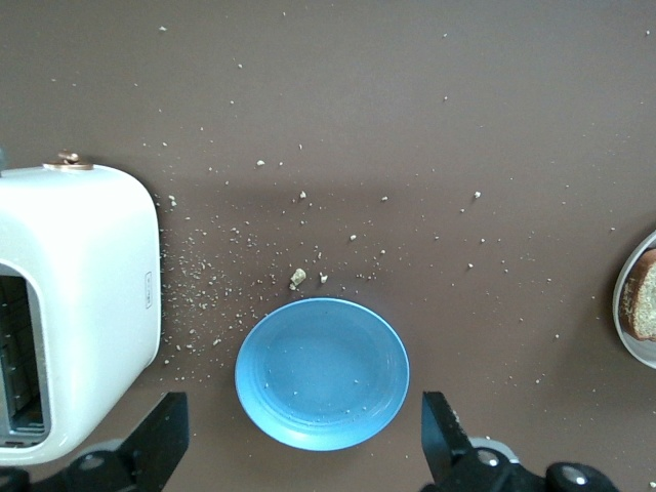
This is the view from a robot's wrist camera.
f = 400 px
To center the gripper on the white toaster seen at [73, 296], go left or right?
left
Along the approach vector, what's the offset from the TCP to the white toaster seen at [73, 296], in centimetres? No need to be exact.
12
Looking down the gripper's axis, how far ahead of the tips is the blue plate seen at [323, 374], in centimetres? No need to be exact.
30
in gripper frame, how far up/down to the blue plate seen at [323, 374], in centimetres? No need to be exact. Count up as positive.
-11
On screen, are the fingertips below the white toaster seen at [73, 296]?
yes
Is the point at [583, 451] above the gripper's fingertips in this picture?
no
